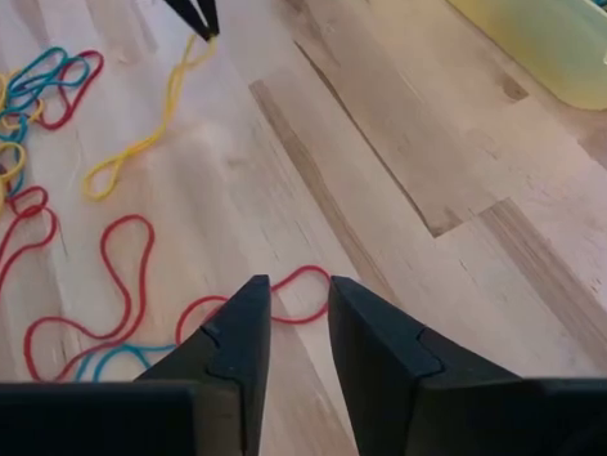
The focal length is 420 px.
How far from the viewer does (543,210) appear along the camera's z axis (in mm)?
220

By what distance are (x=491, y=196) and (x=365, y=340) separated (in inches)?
6.88

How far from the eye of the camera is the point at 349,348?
0.09 meters

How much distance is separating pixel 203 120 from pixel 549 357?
0.791 ft

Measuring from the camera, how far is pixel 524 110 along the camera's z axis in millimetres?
239

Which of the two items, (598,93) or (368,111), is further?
(368,111)

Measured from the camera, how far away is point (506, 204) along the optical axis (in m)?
0.23

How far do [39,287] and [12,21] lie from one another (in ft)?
0.93

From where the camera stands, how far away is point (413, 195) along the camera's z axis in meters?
0.24

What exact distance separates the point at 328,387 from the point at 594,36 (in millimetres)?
199

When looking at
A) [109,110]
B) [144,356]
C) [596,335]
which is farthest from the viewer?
[109,110]

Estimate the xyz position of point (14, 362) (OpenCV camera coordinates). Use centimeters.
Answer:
(-18.9, 8.8, 25.7)

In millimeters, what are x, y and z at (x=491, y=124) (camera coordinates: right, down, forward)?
(104, -57, 241)

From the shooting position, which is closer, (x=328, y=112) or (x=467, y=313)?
(x=467, y=313)

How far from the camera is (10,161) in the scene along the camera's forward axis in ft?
1.04

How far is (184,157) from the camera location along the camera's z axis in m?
0.28

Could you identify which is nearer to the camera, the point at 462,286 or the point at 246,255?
the point at 462,286

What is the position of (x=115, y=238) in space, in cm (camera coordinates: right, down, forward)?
(-12.7, 0.7, 27.1)

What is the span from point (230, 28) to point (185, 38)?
3.8 cm

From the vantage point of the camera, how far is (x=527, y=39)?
0.23m

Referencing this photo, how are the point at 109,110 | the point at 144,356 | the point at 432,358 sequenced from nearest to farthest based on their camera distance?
the point at 432,358 → the point at 144,356 → the point at 109,110

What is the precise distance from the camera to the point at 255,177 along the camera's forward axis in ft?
0.86
